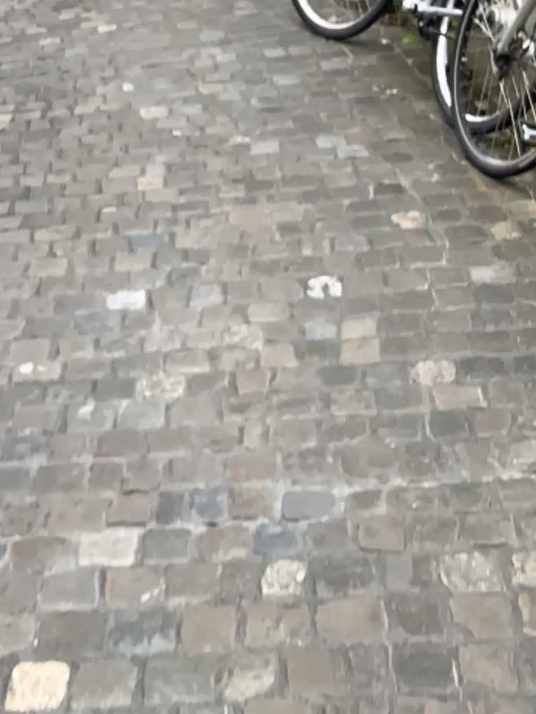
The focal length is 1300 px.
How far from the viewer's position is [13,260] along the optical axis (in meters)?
3.31

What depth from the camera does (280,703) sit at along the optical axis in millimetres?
1963

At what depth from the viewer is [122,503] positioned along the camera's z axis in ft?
7.86

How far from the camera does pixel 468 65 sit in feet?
14.0

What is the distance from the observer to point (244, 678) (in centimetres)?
201

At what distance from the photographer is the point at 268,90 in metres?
4.39

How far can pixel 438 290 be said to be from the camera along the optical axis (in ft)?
10.0

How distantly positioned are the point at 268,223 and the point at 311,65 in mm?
1371

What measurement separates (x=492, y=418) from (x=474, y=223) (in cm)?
93

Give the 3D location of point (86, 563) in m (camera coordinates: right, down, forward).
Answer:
(-0.30, 0.34, 2.25)

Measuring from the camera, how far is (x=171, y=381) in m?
2.75

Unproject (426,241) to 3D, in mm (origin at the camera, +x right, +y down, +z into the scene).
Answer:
(402, -290, 3293)

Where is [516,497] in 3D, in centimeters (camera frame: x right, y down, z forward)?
(44, 24, 235)

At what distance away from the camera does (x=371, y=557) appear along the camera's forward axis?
7.30ft
